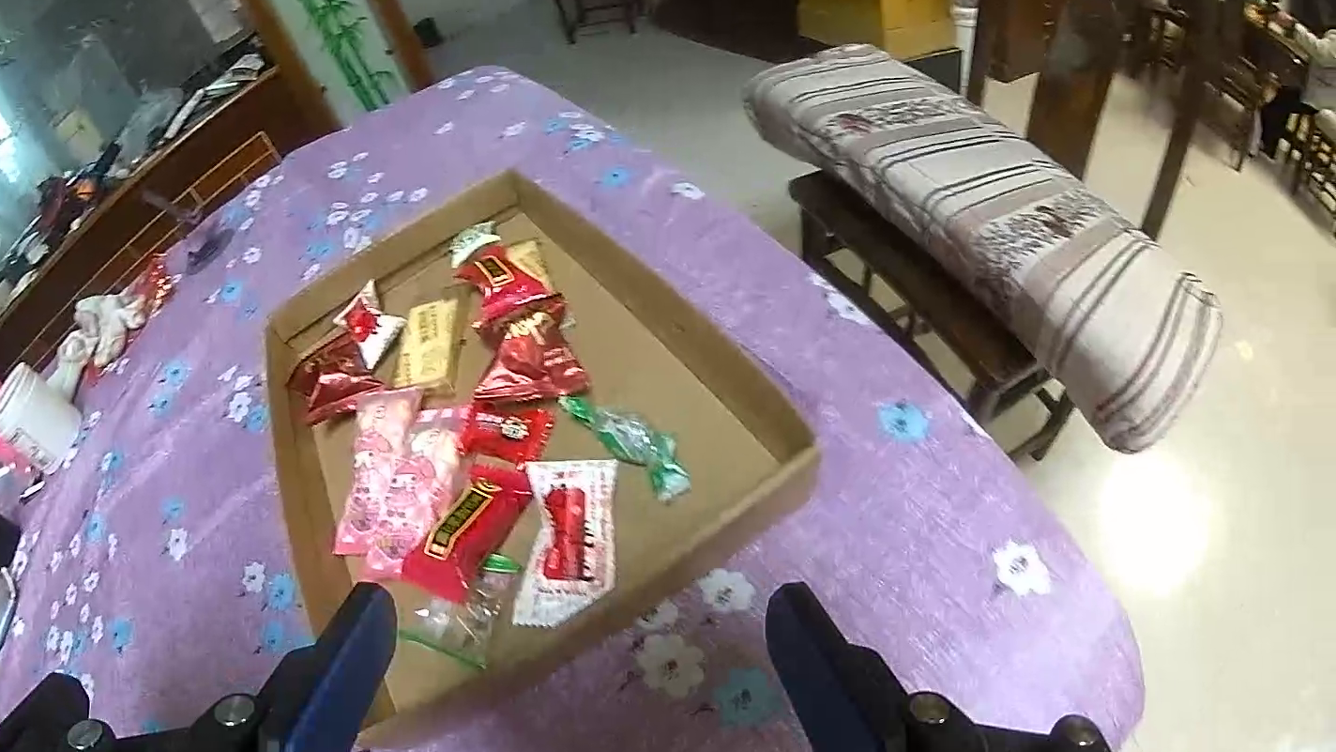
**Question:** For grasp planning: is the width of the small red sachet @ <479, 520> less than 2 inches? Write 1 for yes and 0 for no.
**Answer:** 1

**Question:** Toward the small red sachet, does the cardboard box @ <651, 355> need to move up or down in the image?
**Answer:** down

